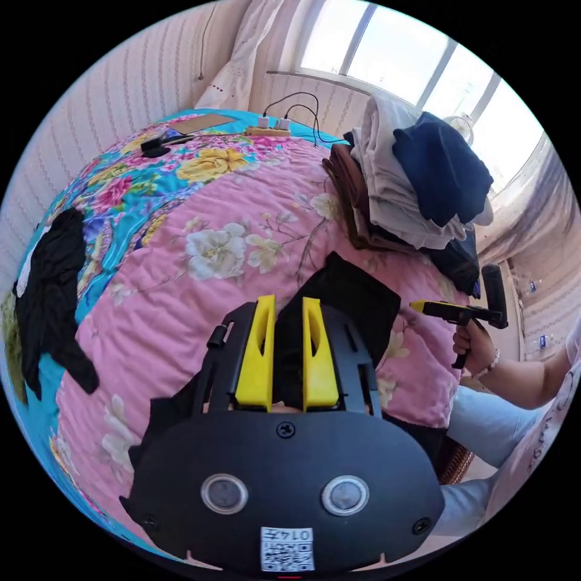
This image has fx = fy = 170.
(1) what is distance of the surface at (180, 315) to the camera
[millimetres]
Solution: About 215 mm
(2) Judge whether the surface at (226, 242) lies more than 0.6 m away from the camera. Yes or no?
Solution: No
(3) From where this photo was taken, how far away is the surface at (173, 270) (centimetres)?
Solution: About 23.1 cm
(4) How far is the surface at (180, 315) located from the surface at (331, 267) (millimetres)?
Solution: About 255 mm
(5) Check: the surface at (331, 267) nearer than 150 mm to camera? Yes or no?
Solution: No
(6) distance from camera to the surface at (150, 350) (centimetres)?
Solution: About 18.7 cm
